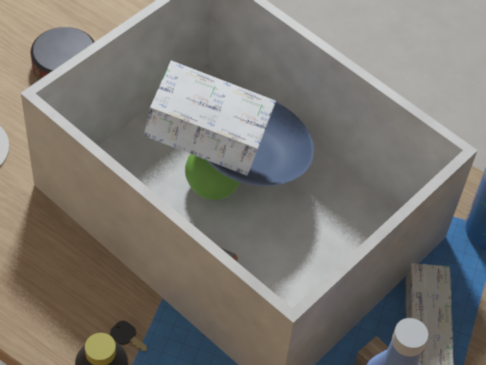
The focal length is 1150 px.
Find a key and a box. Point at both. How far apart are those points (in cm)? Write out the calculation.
Key: pixel (126, 334), depth ≈ 127.8 cm
Box: pixel (208, 118), depth ≈ 124.5 cm
Offset across the image ≈ 25.5 cm
Depth offset = 127.8 − 124.5 = 3.3 cm
Distance = √(offset across the image² + depth offset²) = √(25.5² + 3.3²) = 25.7 cm
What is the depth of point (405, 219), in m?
1.193
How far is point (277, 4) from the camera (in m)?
2.697
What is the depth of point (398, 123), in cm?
130.2
